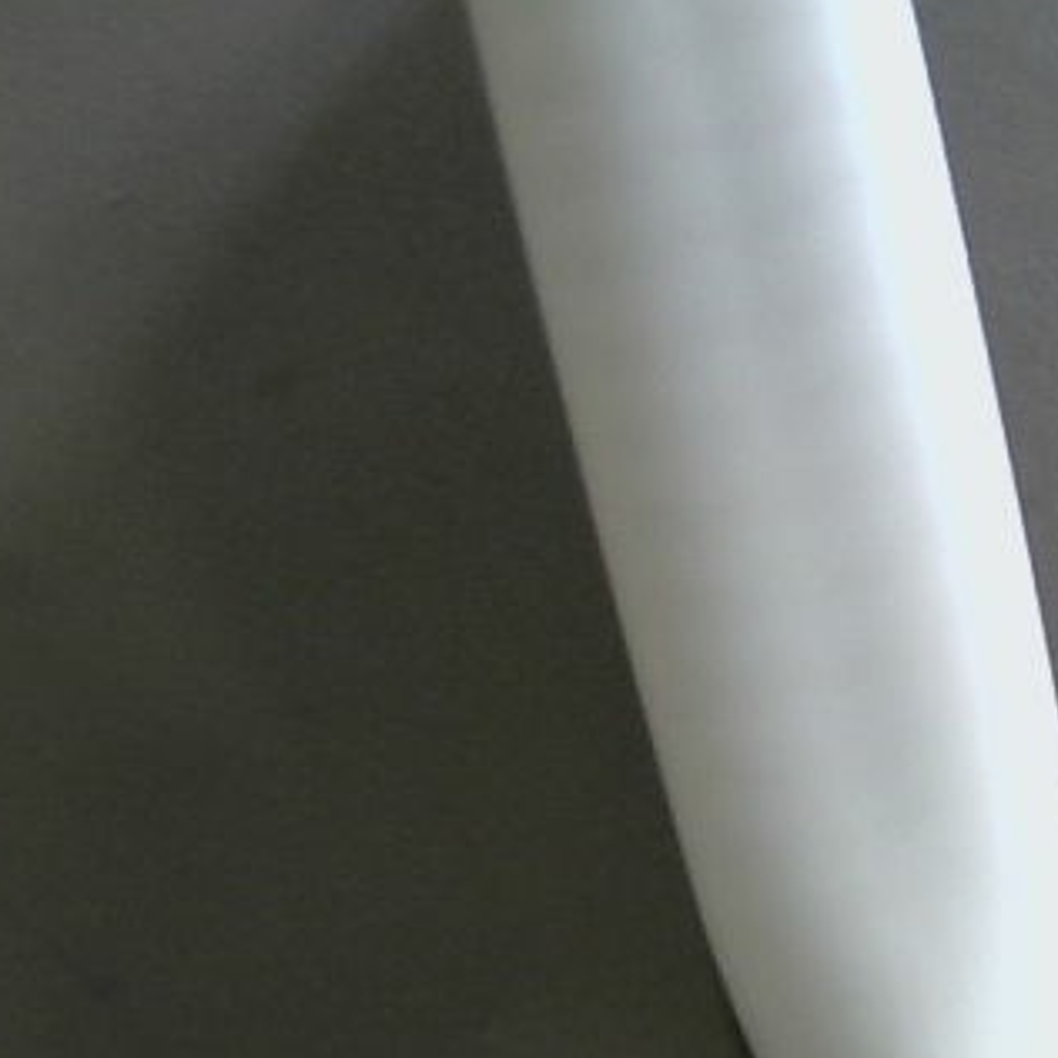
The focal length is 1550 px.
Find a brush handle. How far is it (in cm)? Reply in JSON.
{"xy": [718, 128], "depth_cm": 13.8}
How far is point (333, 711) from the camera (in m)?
0.209
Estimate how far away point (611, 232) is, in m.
0.142
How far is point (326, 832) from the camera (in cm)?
21.2
